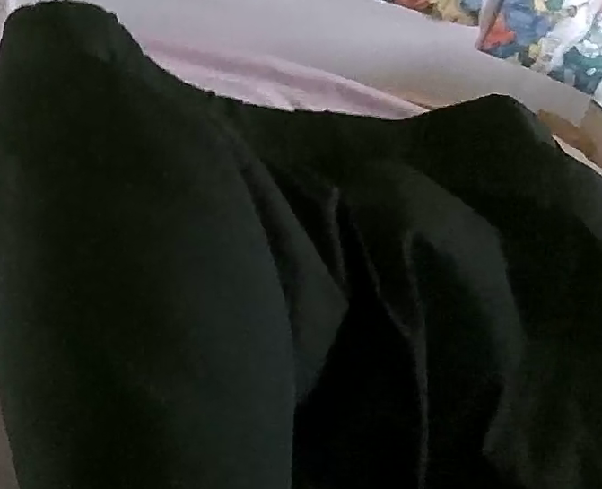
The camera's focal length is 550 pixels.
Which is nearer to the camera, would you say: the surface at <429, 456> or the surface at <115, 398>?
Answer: The surface at <115, 398>.
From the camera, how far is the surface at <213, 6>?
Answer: 53.1cm.
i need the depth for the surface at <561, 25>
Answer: 67.3cm.
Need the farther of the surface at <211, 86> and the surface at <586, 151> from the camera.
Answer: The surface at <586, 151>.
